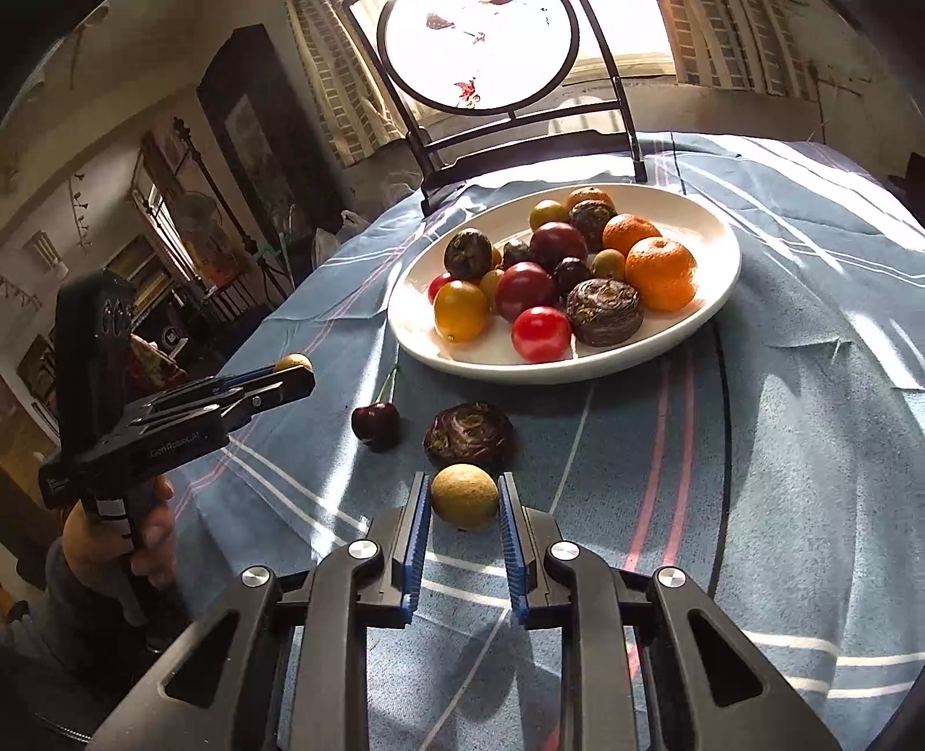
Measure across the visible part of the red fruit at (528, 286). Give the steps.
Physical size: about 3.7 cm
Edge pixels: (494, 302), (551, 277)
Apparent size = sqrt((551 - 494)^2 + (302 - 277)^2) = 62 px
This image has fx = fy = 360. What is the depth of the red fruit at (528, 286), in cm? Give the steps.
Depth = focal length * physical size / apparent size = 360 * 3.7 / 62 = 21.5 cm
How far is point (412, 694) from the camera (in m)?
0.098
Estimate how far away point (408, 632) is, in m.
0.123
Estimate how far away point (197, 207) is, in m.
1.550
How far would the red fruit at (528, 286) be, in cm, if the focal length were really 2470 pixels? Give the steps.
Depth = focal length * physical size / apparent size = 2470 * 3.7 / 62 = 147.4 cm
